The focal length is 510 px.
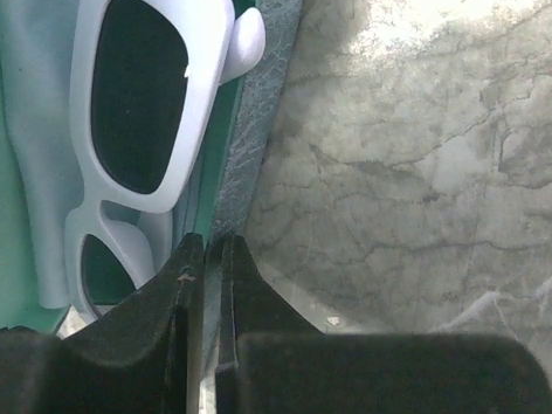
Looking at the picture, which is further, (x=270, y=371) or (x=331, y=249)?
(x=331, y=249)

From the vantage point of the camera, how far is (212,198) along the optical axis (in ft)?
0.43

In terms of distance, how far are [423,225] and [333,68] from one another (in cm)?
4.1

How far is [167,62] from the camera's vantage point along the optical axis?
10.7 cm

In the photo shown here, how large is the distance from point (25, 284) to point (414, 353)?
0.14 metres

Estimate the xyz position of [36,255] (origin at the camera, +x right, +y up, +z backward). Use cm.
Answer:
(-7.3, -1.5, -14.9)

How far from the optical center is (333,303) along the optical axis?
14.2 centimetres

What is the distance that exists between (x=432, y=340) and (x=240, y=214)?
4.31 inches

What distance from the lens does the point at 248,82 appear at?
112mm

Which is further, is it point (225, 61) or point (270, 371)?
point (225, 61)

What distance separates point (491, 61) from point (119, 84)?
0.261 ft

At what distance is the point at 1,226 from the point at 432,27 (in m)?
0.12

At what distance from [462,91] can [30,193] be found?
4.39 inches

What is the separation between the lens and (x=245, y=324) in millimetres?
83

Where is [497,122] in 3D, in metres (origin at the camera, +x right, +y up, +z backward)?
(0.042, 0.016, -0.099)

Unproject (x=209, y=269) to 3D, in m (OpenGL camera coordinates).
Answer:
(-0.016, -0.014, -0.118)

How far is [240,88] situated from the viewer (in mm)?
112

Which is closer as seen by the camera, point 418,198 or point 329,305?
point 418,198

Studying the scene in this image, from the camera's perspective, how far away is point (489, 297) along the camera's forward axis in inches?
4.43

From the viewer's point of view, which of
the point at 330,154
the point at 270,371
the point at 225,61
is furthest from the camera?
the point at 330,154

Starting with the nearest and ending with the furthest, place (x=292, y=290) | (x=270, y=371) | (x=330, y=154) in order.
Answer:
(x=270, y=371)
(x=330, y=154)
(x=292, y=290)

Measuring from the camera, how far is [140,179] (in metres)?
0.12

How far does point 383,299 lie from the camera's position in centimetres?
13.1
